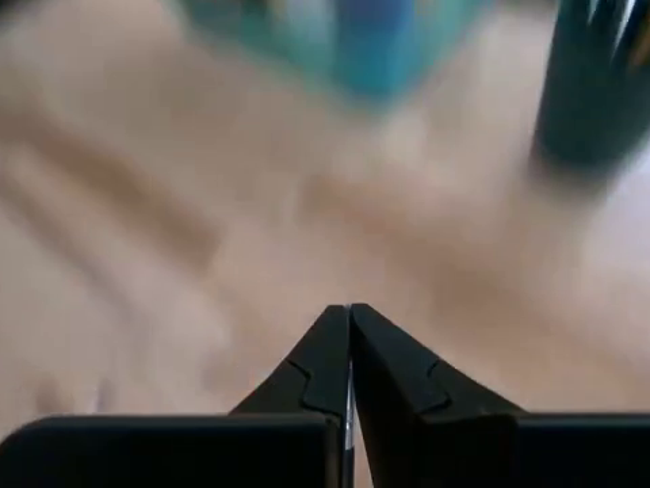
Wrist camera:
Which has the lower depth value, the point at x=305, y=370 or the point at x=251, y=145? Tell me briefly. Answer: The point at x=305, y=370 is closest.
